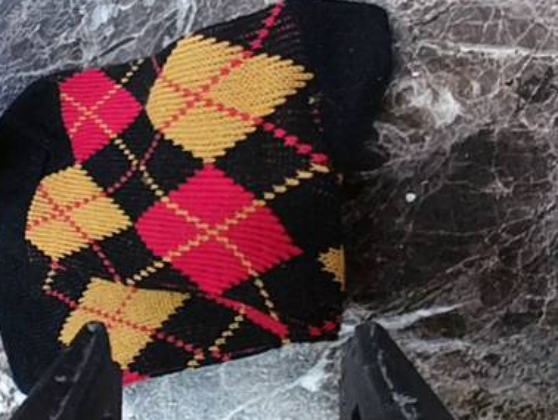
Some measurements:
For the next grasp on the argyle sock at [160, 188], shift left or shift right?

left

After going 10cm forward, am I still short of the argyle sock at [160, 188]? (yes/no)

no

